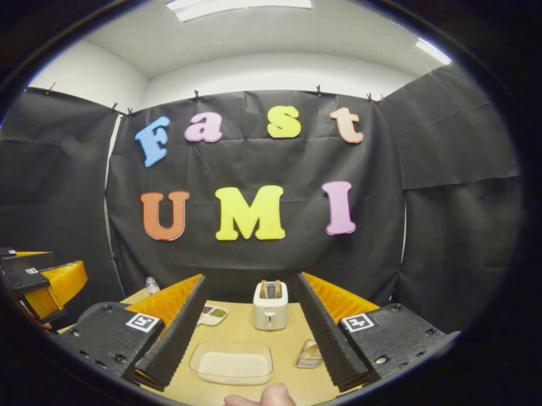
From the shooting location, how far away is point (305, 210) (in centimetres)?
92.8

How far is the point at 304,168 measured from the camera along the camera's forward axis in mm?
966

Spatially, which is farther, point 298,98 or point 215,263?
point 298,98

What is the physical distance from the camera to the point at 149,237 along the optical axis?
2.745ft

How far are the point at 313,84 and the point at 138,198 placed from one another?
1572 mm

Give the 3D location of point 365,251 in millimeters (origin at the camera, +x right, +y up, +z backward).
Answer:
(532, -301, -884)

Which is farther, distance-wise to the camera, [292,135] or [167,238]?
[292,135]

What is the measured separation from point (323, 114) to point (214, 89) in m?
0.763

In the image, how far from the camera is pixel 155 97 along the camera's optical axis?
112.1 cm

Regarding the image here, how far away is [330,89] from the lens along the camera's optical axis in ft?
3.649

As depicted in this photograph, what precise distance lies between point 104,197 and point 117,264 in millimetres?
488

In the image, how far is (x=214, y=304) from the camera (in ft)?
2.354

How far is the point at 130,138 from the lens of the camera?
0.824m

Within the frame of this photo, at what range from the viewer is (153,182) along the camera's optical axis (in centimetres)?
87.4

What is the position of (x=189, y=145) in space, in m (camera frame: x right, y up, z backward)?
(-0.461, 0.386, -0.928)

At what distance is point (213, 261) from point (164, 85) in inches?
70.75

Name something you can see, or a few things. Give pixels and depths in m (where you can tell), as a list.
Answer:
- toaster (270, 305): 0.522 m
- small holder (309, 354)
- rice tray (231, 363)
